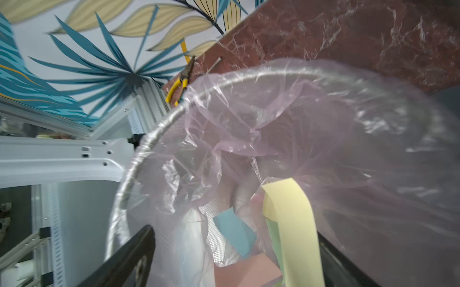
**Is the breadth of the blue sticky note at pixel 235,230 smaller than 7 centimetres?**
yes

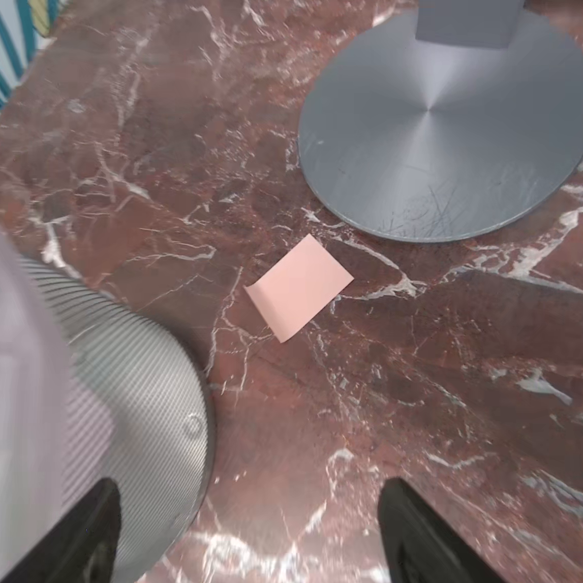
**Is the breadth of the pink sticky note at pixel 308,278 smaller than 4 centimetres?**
no

